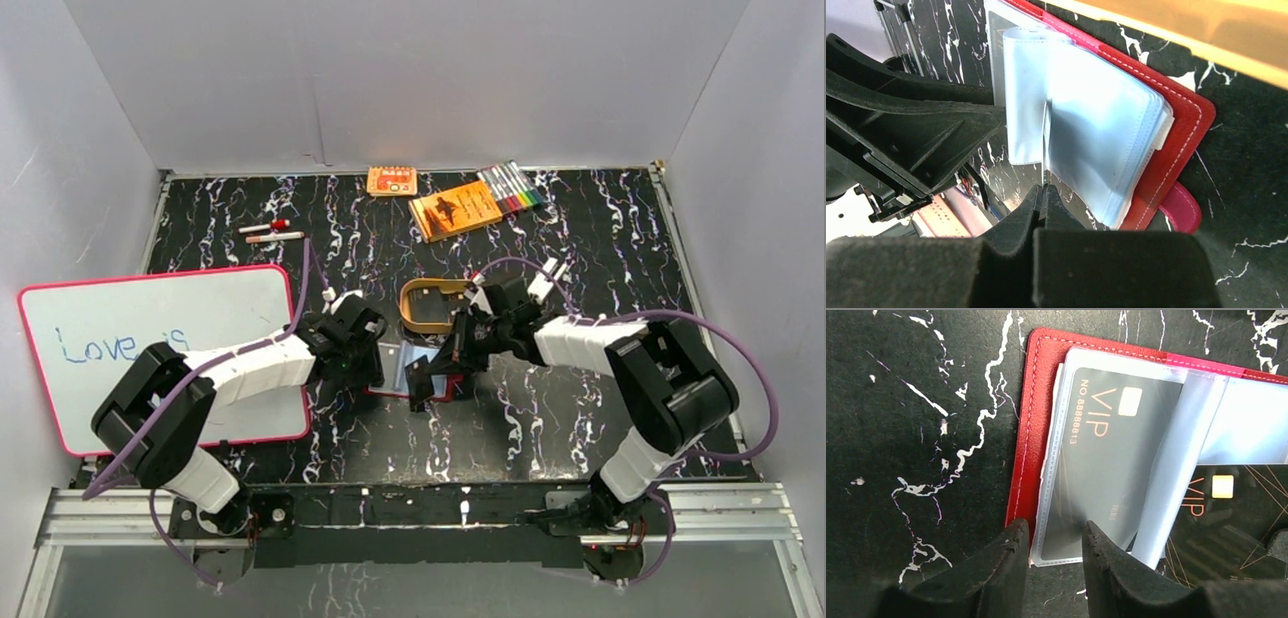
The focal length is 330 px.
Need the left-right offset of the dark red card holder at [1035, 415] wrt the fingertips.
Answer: 0.007 m to the left.
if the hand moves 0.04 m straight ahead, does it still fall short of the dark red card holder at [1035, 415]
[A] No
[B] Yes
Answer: A
